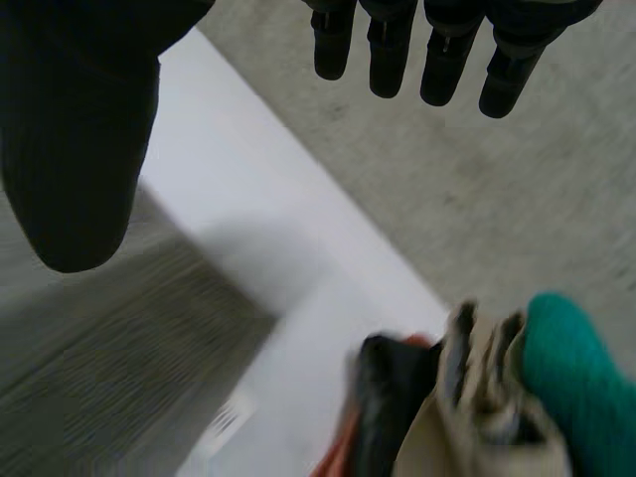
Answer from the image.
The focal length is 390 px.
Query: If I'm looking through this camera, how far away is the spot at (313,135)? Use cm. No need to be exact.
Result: Roughly 58 cm
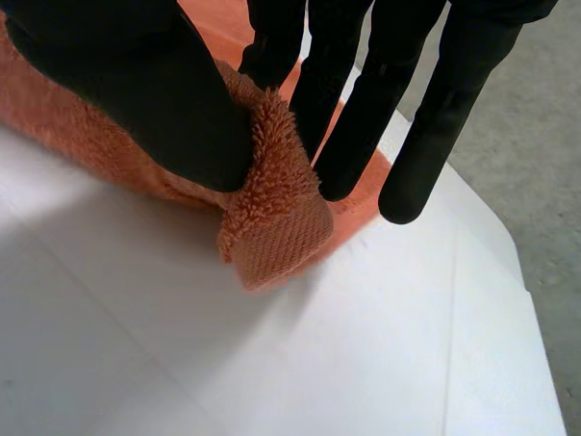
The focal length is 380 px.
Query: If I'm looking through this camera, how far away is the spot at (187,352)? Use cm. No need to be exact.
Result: Roughly 14 cm
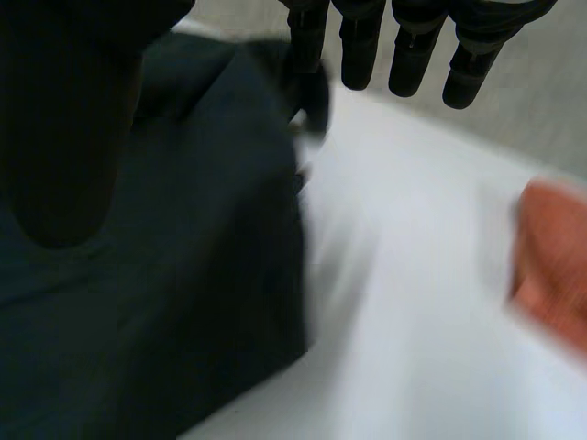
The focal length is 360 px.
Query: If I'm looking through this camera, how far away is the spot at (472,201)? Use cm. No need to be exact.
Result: Roughly 46 cm
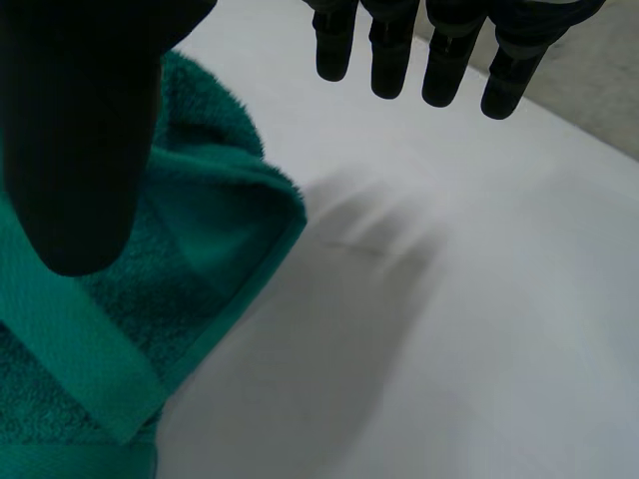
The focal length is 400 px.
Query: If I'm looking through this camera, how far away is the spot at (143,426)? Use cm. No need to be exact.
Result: Roughly 12 cm
